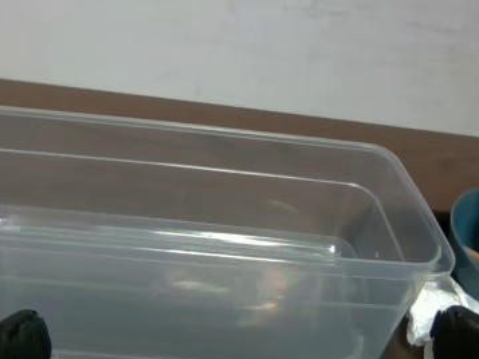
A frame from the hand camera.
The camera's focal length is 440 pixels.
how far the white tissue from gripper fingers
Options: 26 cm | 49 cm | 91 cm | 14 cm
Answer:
26 cm
